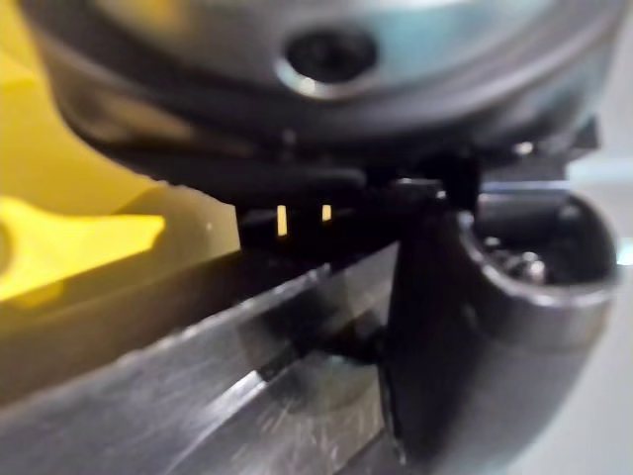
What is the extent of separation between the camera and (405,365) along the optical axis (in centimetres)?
6.6

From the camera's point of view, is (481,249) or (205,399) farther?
(205,399)

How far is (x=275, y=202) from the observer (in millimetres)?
79

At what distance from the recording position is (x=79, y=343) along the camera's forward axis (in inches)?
2.59

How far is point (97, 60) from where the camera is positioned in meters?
0.04

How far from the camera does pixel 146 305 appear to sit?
0.08 meters

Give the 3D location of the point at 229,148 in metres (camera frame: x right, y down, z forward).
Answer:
(-0.018, -0.019, 0.054)

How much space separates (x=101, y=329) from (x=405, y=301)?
0.240ft

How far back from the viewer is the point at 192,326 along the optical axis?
0.07m

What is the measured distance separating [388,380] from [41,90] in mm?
142

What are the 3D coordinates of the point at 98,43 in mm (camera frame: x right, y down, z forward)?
(-33, -29, 41)

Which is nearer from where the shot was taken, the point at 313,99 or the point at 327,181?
the point at 313,99

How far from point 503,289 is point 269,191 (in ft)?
0.18

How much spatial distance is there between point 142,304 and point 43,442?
34mm

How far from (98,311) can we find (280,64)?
79mm

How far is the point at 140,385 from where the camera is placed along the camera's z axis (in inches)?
2.45

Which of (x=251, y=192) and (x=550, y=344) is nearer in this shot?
(x=550, y=344)

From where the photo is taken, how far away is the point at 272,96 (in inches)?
1.77

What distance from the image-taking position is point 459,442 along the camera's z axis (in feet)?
0.20

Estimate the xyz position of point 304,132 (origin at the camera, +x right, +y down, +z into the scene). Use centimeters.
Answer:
(-0.4, -2.0, 4.9)

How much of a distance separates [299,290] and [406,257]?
0.03m
